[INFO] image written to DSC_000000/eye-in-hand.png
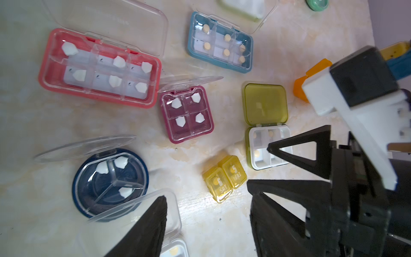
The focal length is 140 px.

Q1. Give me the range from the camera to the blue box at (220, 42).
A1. 0.24 metres

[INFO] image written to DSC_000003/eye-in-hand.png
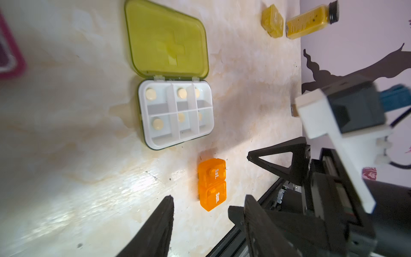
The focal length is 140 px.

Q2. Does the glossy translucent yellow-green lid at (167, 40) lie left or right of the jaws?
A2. left

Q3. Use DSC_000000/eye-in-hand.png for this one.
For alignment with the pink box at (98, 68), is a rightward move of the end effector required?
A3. no

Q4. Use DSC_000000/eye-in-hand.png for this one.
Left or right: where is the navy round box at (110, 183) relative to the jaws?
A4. left

